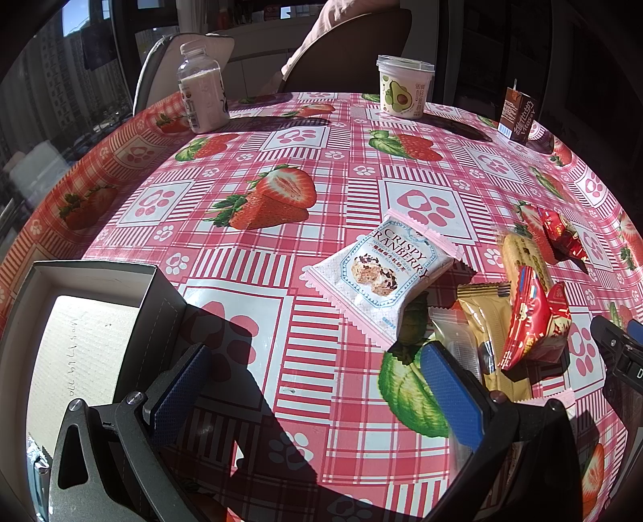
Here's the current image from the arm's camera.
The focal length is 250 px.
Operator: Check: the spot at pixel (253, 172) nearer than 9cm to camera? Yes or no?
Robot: no
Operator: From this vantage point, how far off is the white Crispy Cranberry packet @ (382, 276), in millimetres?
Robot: It's about 120mm away.
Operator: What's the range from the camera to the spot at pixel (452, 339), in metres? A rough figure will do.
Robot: I'd say 0.10m.
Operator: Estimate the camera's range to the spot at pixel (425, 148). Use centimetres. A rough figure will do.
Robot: It's roughly 24cm from the lens.
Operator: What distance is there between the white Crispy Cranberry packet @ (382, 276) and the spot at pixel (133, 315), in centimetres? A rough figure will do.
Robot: Somewhere around 15cm.
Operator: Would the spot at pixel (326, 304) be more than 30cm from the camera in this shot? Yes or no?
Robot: no
